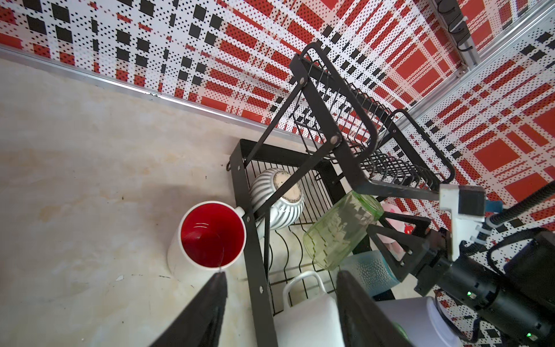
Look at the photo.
What lateral offset separates the mug at (207,246) from the gripper's fingertips?
113 mm to the left

How much more forward travel do the fingers need to be level with the mug at (207,246)?
approx. 157 mm

